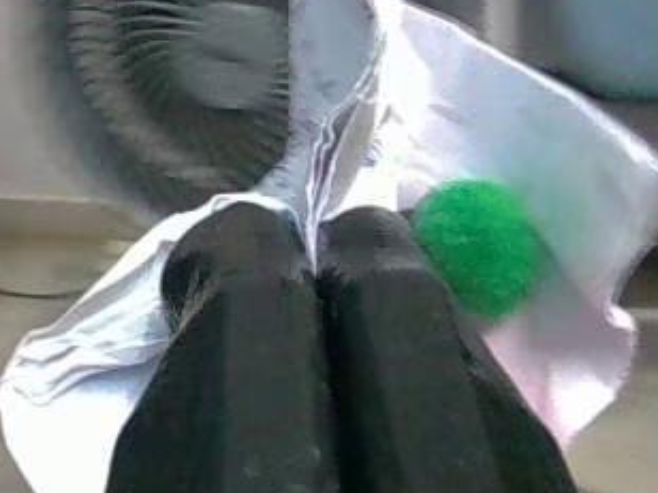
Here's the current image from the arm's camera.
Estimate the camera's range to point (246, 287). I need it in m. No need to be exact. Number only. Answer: 0.07
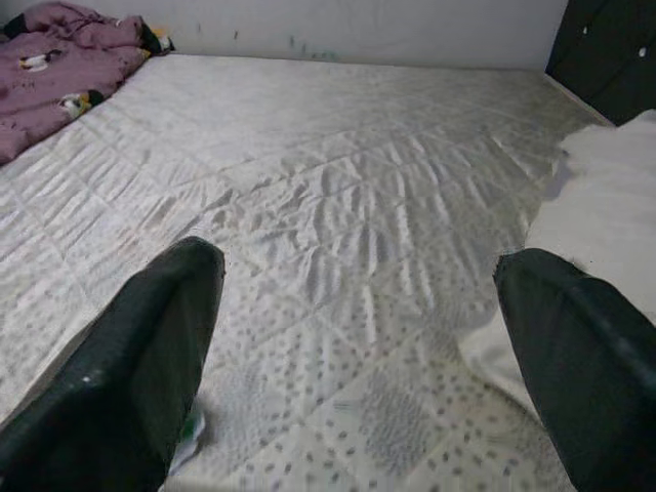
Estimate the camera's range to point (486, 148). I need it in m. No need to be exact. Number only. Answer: 0.93
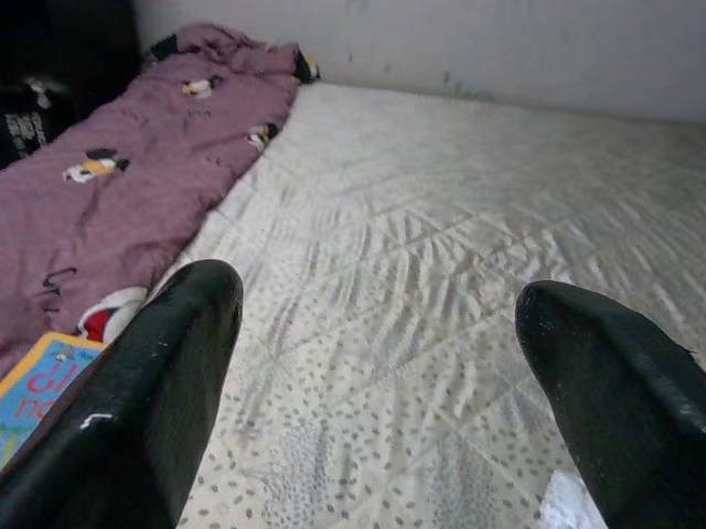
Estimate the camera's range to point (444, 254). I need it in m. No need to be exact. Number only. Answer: 0.74
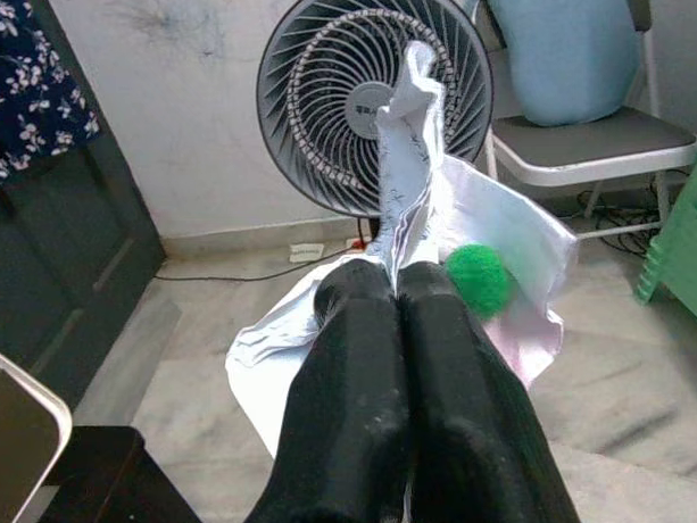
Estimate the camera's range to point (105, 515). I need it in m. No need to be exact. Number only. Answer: 0.46
